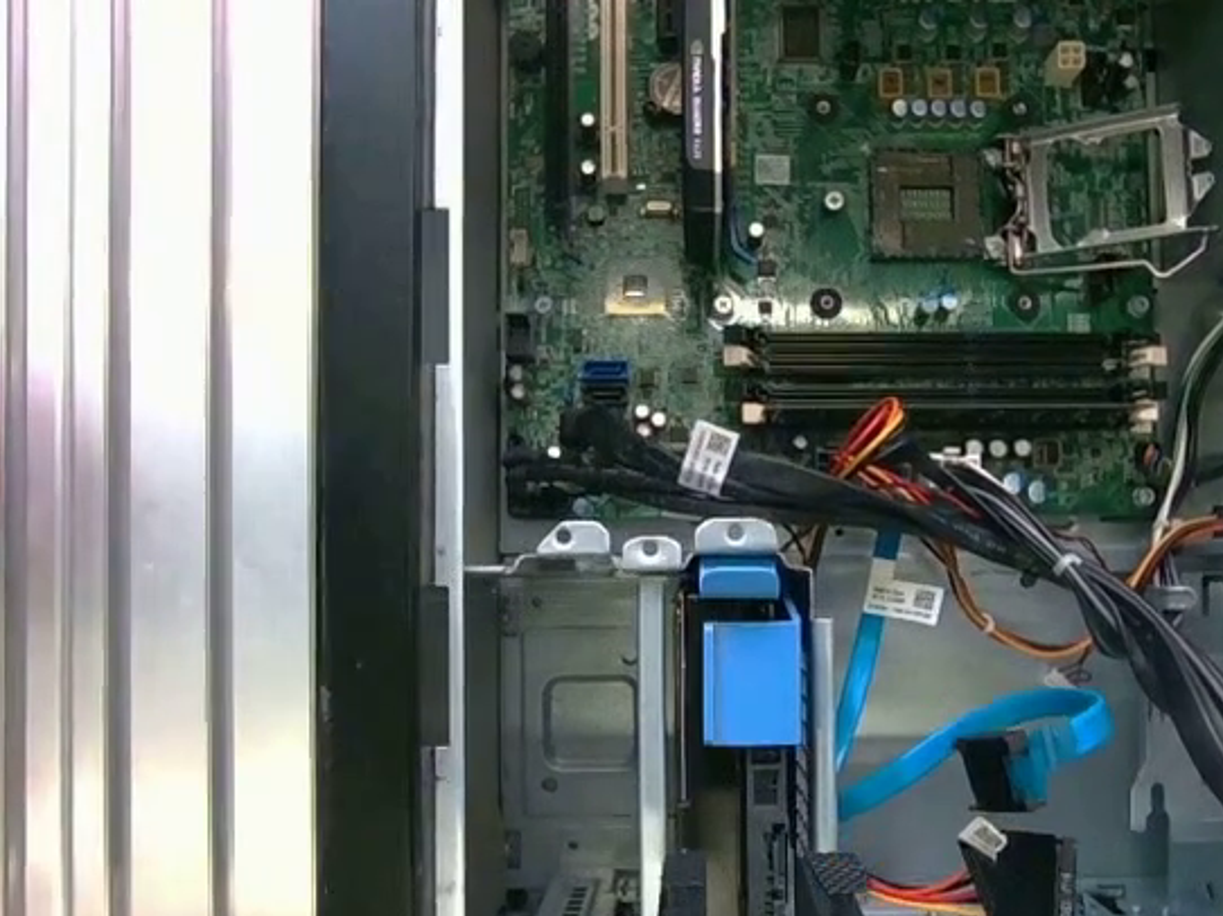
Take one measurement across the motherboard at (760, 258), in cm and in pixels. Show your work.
Actual span ≈ 22.9 cm
Opposite edges: (504, 258), (1127, 258)
Span in the image = 1127 − 504 = 623 px
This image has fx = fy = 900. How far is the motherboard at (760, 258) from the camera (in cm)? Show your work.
Distance from the camera = focal length × actual span / span in the image = 900 × 22.9 / 623 = 33.1 cm
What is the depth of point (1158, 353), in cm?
31.9
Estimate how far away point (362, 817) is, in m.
0.171
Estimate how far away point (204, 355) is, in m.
0.349
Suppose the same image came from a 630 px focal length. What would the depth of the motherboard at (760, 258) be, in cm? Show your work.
Distance from the camera = focal length × actual span / span in the image = 630 × 22.9 / 623 = 23.2 cm
